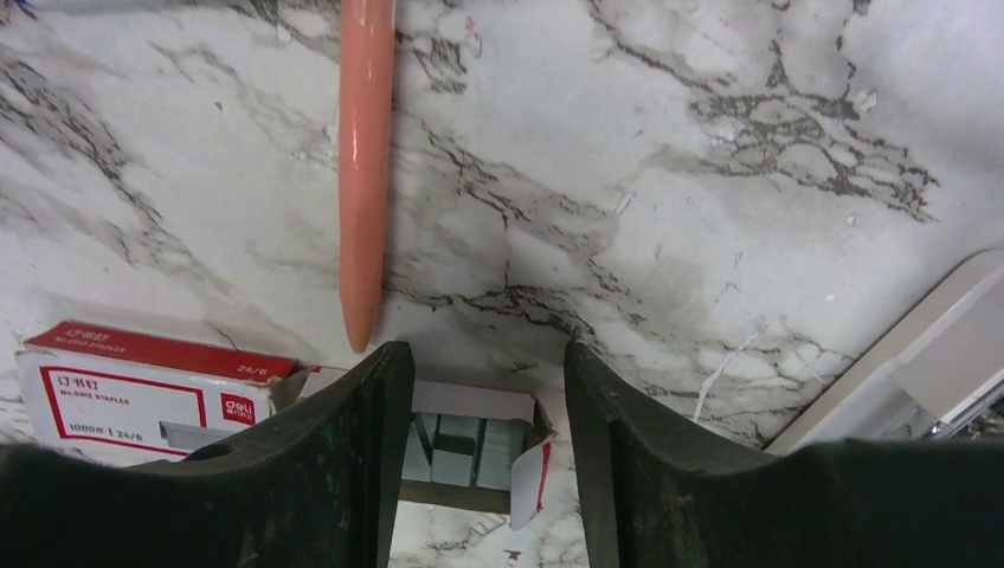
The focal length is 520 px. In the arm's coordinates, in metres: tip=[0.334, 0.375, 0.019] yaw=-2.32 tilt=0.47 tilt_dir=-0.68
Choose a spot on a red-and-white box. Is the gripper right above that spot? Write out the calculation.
Red-and-white box: at (134, 395)
Spot straight below the gripper: (487, 348)
Gap right in the image ≈ -0.099 m
Gap up in the image ≈ -0.007 m
Image right, in the arm's axes = (cos(yaw), sin(yaw)) = (cos(-2.32), sin(-2.32)) = (-0.681, -0.732)
Image up, in the arm's axes = (-sin(yaw), cos(yaw)) = (0.732, -0.681)
Move = gap right × image right + gap up × image up = -0.099 × (-0.681, -0.732) + (-0.007) × (0.732, -0.681) = (0.062, 0.077) m
Goal = tip + move = (0.334, 0.375) + (0.062, 0.077) = (0.396, 0.452) m
Length of the move = √(0.062² + 0.077²) = 0.099 m
Lined up (within 0.02 m)? 0.099 ≥ 0.02, so no
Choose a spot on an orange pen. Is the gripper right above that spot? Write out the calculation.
Orange pen: at (356, 82)
Spot straight below the gripper: (487, 348)
Gap right in the image ≈ -0.025 m
Gap up in the image ≈ 0.074 m
Image right, in the arm's axes = (cos(yaw), sin(yaw)) = (cos(-2.32), sin(-2.32)) = (-0.681, -0.732)
Image up, in the arm's axes = (-sin(yaw), cos(yaw)) = (0.732, -0.681)
Move = gap right × image right + gap up × image up = -0.025 × (-0.681, -0.732) + 0.074 × (0.732, -0.681) = (0.071, -0.032) m
Goal = tip + move = (0.334, 0.375) + (0.071, -0.032) = (0.405, 0.343) m
Length of the move = √(0.071² + (-0.032)²) = 0.078 m
Lined up (within 0.02 m)? 0.078 ≥ 0.02, so no
